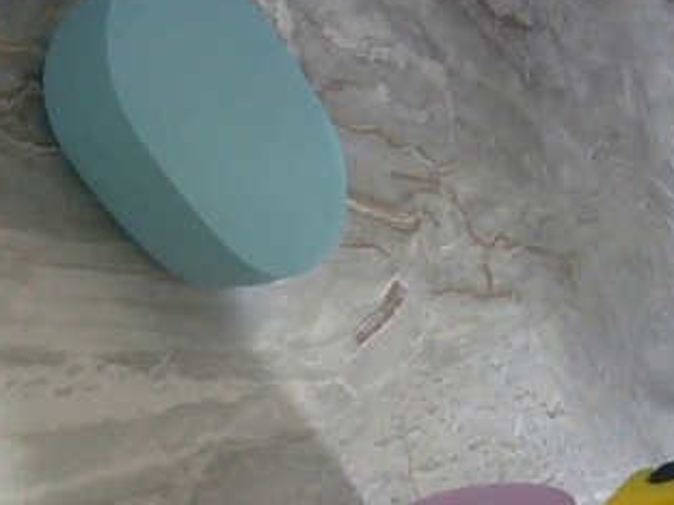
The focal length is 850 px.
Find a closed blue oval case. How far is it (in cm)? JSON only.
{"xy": [195, 117], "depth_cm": 13.4}
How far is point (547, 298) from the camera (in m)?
0.268
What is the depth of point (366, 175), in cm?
20.6
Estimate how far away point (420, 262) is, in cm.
21.9
